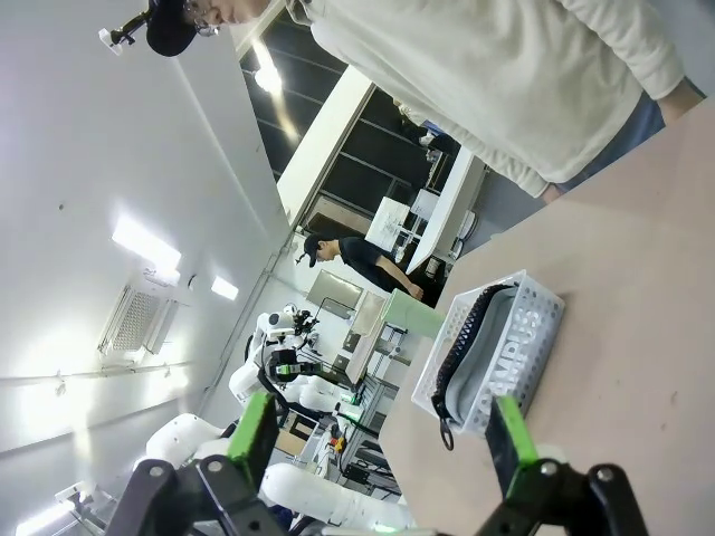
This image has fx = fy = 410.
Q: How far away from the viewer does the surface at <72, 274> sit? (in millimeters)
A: 2477
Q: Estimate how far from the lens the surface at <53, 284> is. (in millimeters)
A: 2323
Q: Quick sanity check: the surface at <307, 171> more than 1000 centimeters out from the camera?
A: No.
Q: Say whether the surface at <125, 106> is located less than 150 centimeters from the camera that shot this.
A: No.
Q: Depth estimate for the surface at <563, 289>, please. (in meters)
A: 0.547
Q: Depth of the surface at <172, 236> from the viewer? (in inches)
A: 138.8
